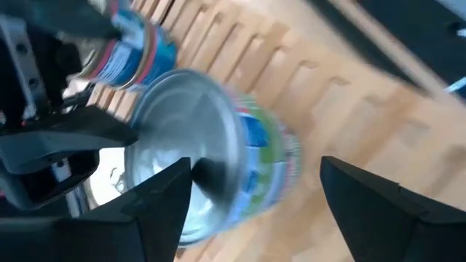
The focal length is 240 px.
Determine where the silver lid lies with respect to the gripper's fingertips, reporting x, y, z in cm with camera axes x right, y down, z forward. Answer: -3.4, -2.4, 1.1
